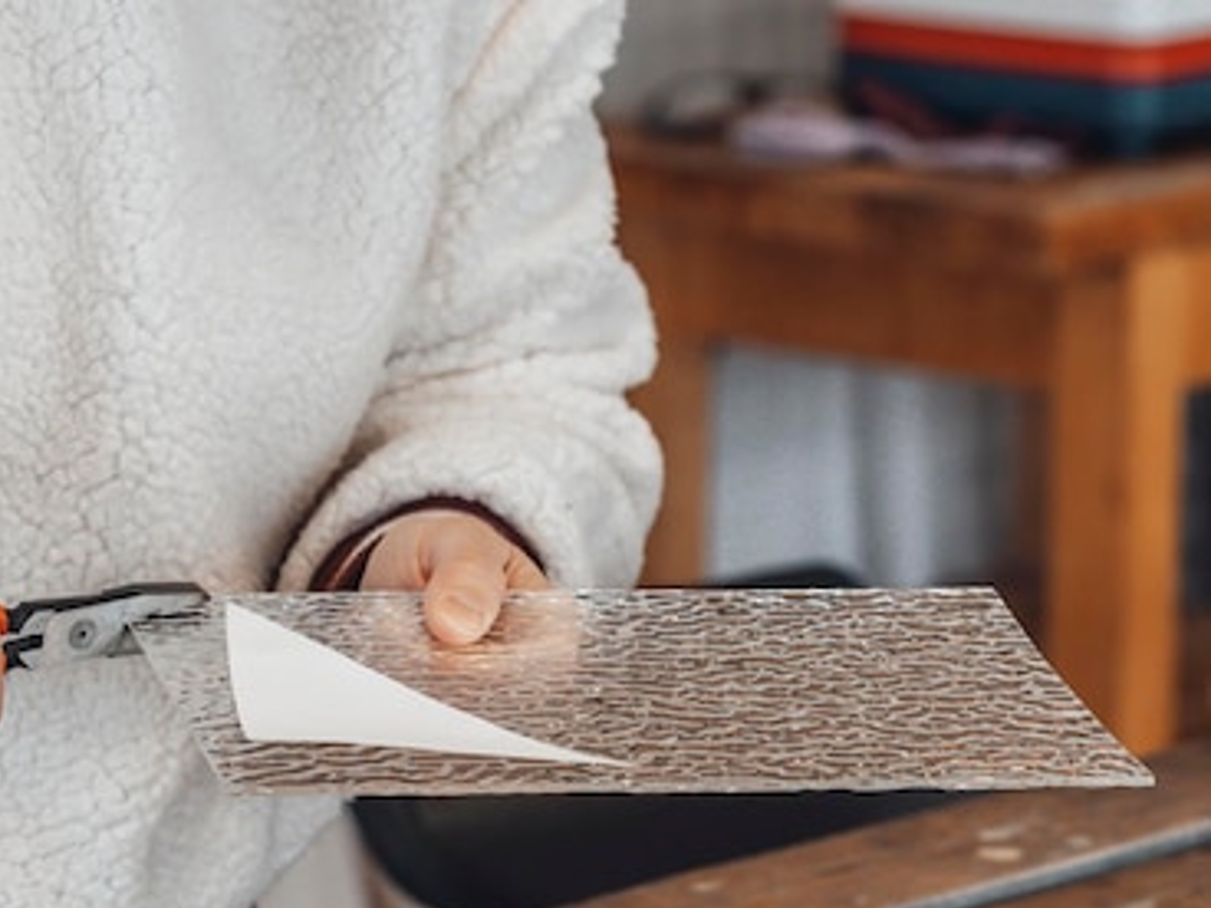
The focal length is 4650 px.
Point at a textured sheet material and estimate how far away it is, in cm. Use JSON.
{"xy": [672, 699], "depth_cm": 149.5}
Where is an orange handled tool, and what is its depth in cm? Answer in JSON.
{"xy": [24, 649], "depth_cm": 154.3}
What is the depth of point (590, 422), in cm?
178.6
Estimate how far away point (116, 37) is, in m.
1.60
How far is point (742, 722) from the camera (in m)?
1.48
